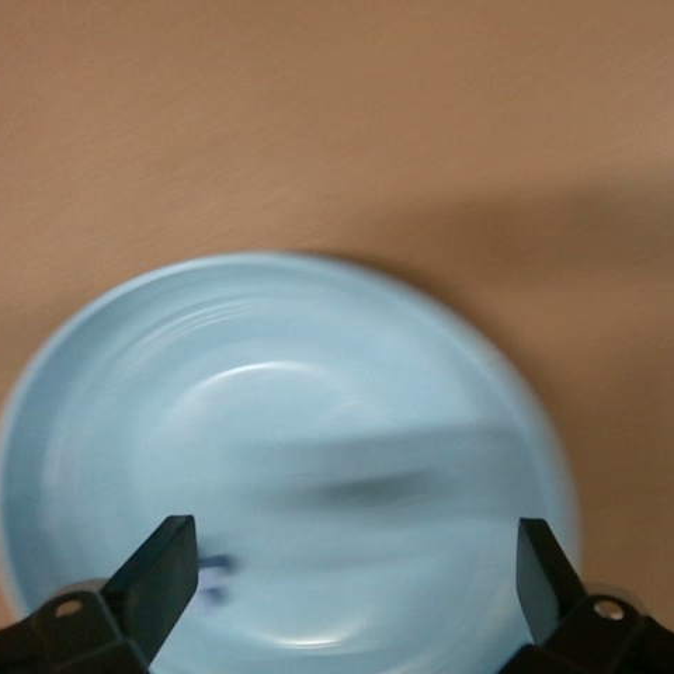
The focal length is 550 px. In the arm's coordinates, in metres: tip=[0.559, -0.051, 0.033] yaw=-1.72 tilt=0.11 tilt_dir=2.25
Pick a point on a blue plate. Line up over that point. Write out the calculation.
Blue plate: pixel (355, 452)
Going straight down, the gripper lands at: (369, 495)
Offset right in the image ~ -0.005 m
Offset up in the image ~ 0.017 m
Image right, in the arm's axes = (cos(yaw), sin(yaw)) = (cos(-1.72), sin(-1.72)) = (-0.149, -0.989)
Image up, in the arm's axes = (-sin(yaw), cos(yaw)) = (0.989, -0.149)
Move = offset right * image right + offset up * image up = -0.005 * (-0.149, -0.989) + 0.017 * (0.989, -0.149) = (0.018, 0.002) m
Target = tip + move = (0.559, -0.051) + (0.018, 0.002) = (0.577, -0.049) m
Distance to move = sqrt(0.018**2 + 0.002**2) = 0.018 m
Lined up before the move (within 0.02 m)? 0.018 < 0.02, so yes
